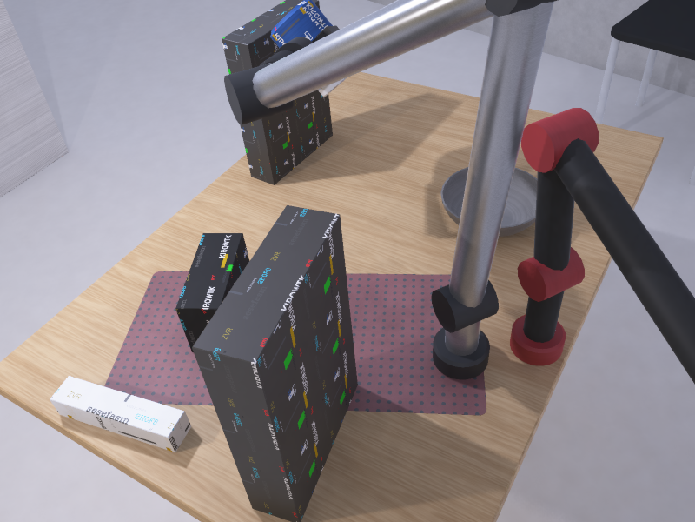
Say how far the box at [283, 360] is from pixel [643, 513].
Roughly 1.192 metres.
How far apart, point to point, are pixel [258, 130] and pixel [474, 110]?
Roughly 0.488 metres.
farther from camera: the box at [283, 360] than pixel [132, 192]? True or false?
False.
From where this photo was taken, how far away is pixel [306, 395]?
Roughly 0.675 metres.
Is pixel [535, 182] more distant from the camera than 2.7 metres? True or false?
False.
Between pixel [474, 110] and pixel [258, 130], what's closest to the camera?
Pixel [258, 130].
What is the depth value of pixel [643, 513]?
Roughly 1.425 metres.
